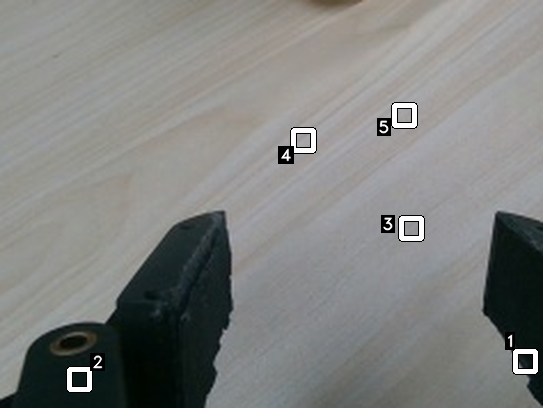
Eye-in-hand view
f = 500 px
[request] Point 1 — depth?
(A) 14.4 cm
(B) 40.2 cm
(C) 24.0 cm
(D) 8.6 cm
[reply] D
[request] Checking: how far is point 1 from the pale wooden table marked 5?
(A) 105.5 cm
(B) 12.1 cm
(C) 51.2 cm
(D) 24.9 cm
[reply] B
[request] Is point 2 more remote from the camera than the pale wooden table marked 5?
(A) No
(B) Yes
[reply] A
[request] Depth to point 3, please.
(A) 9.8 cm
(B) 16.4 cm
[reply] B
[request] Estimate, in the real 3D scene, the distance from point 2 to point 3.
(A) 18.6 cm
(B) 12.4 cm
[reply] B
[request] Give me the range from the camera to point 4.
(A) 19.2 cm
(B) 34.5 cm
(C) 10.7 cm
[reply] A
